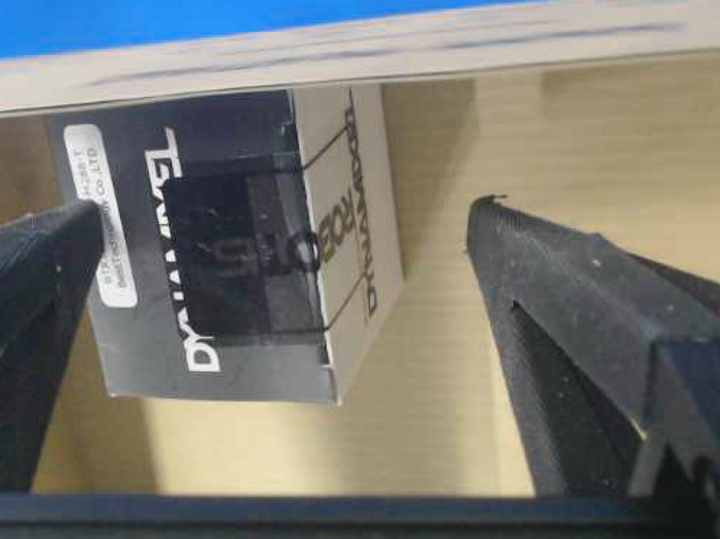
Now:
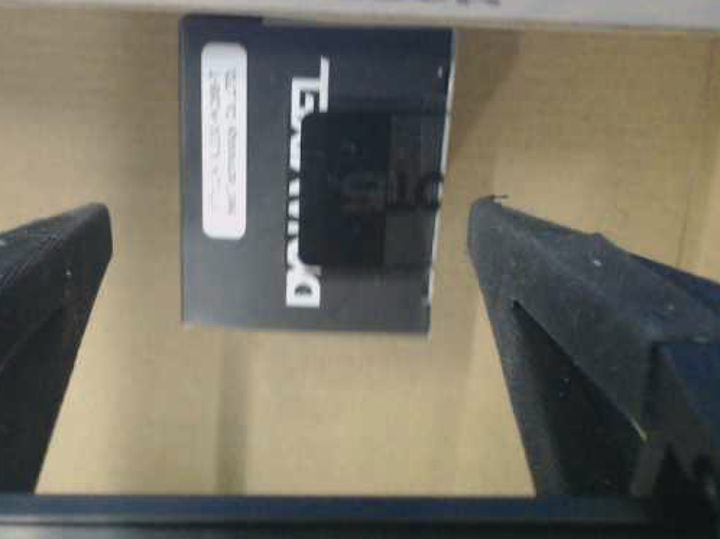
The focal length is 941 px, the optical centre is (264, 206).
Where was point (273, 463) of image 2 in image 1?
out of view
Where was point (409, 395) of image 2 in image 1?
hidden
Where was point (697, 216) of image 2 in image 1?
out of view
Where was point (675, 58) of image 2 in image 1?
out of view
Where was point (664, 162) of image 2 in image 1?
out of view
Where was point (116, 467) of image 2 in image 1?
out of view
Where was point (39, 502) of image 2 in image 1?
on the gripper
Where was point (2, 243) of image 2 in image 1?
on the gripper
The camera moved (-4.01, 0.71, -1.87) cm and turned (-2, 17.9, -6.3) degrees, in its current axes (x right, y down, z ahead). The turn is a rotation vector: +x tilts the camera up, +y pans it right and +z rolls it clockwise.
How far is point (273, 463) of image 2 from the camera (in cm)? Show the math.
Same point in image 1: out of view, so can't triangulate
Depth ~ 25.0 cm
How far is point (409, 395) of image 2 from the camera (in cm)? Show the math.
Same point in image 1: hidden, so can't triangulate
Depth ~ 24.1 cm
